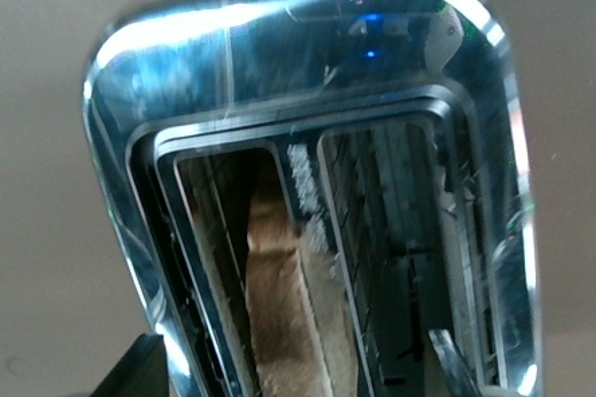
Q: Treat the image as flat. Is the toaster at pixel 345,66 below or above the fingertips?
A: above
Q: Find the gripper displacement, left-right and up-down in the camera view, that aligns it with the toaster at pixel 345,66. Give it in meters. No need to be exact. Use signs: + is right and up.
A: 0.02, 0.09
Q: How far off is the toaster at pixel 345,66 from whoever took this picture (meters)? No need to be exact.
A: 0.16
